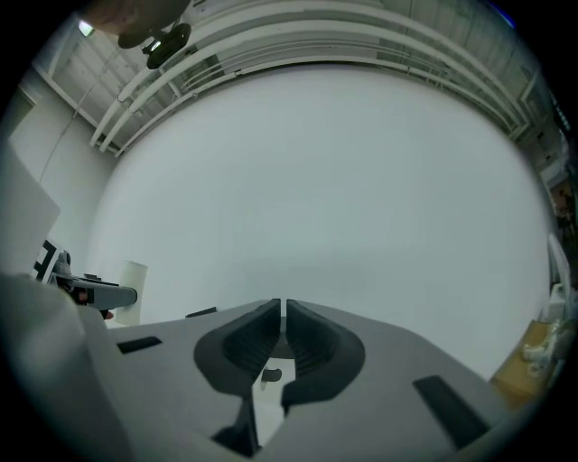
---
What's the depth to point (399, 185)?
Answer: 0.255m
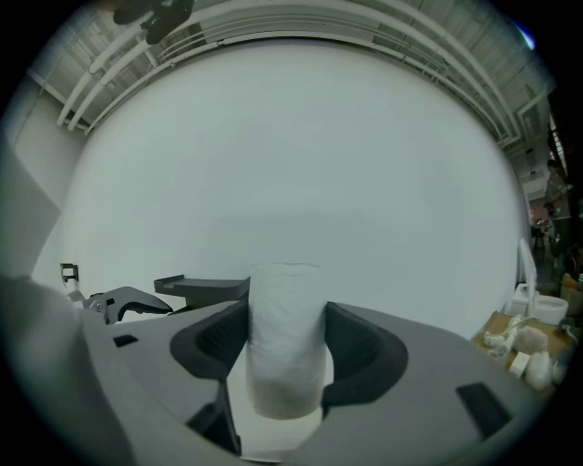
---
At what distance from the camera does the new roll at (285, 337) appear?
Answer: 0.079m
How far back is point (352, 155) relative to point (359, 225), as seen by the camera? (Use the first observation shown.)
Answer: 0.049m
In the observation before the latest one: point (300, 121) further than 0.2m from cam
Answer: yes
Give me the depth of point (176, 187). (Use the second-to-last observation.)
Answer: 0.379m
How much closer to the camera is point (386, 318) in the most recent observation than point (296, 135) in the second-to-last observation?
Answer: 0.290m
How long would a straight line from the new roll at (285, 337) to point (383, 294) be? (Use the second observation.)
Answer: 0.286m
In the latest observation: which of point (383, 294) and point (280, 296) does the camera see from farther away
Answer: point (383, 294)
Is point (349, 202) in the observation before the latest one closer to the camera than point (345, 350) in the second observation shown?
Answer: no
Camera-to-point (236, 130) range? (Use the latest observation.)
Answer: 0.298m
